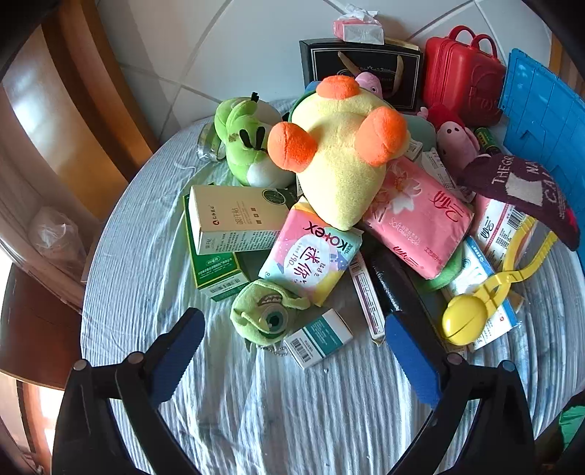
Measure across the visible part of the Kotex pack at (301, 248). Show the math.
Real span ≈ 7.1 cm
Opposite edges: (278, 235), (344, 272)
Span in pixels = √((344 − 278)² + (272 − 235)²) = 76 px
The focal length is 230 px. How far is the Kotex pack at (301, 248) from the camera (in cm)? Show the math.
Distance = focal length × real span / span in pixels = 230 × 7.1 / 76 = 21.5 cm
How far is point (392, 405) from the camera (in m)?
0.18
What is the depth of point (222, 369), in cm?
22.3
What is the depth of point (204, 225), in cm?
20.0
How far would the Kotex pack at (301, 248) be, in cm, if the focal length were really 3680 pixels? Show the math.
Distance = focal length × real span / span in pixels = 3680 × 7.1 / 76 = 343.8 cm
